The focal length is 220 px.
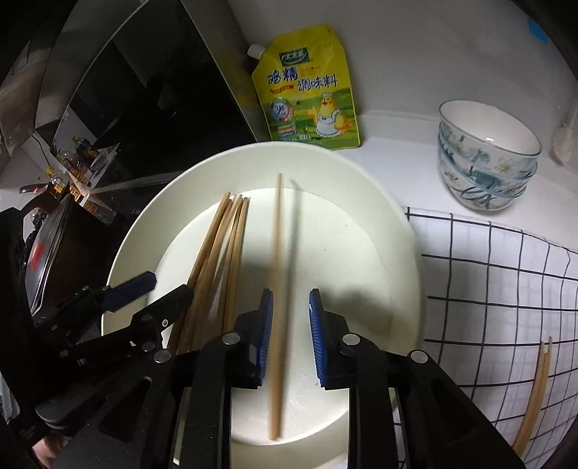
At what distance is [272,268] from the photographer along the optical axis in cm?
20.0

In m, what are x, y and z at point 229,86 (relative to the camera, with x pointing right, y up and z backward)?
(-0.069, 0.180, -0.195)

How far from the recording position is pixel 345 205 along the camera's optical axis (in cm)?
18.9

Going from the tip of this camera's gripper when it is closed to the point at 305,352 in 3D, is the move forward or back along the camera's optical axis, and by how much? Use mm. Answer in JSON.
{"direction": "forward", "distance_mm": 29}

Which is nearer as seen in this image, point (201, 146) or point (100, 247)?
point (100, 247)

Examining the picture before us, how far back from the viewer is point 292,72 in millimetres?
215

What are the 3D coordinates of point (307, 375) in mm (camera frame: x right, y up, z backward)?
(13, -100, -150)

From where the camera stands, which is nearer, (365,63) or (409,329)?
(409,329)

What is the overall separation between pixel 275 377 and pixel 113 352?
0.398 feet

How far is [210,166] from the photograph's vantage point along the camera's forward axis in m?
0.220

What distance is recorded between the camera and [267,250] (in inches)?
8.25

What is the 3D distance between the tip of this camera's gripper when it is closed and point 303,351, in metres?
0.056

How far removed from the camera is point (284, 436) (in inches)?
4.98

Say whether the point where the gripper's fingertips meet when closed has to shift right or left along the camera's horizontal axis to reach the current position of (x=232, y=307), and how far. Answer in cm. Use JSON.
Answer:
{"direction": "left", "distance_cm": 5.4}

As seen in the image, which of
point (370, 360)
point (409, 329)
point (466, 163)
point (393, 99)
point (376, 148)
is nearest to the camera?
point (370, 360)

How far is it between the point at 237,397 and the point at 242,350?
120mm

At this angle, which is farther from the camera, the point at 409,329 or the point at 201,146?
the point at 201,146

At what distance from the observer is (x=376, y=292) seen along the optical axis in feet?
0.535

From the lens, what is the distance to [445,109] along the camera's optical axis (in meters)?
0.151

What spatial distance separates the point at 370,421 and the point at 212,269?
0.649ft

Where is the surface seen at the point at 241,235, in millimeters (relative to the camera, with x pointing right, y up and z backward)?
(-50, 11, -222)

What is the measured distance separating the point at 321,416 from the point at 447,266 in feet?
0.554

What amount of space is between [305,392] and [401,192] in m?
0.225

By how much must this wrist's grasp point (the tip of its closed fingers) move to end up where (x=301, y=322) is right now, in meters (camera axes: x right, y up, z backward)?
(0.007, -0.025, -0.042)

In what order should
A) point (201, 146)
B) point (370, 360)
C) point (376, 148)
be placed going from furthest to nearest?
point (201, 146) > point (376, 148) > point (370, 360)

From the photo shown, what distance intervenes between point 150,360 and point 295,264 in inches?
5.81

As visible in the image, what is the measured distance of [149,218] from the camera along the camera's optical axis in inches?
8.65
